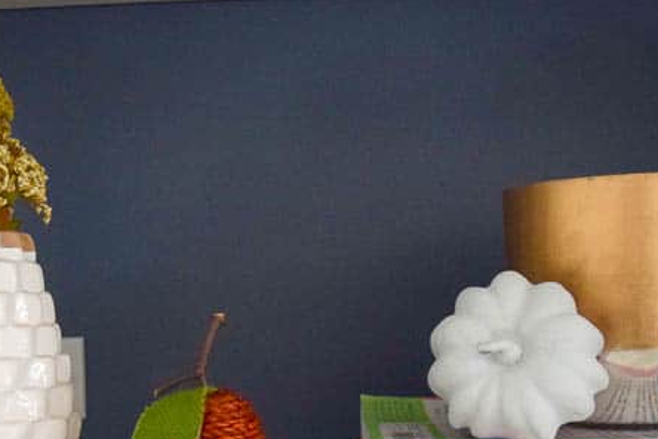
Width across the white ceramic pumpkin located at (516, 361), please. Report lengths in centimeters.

roughly 9.8 centimeters

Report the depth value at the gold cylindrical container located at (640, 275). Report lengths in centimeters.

roughly 82.4 centimeters

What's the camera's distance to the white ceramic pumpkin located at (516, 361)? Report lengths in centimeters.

roughly 80.0 centimeters

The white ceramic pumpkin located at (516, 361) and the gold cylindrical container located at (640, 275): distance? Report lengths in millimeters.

roughly 90 millimeters

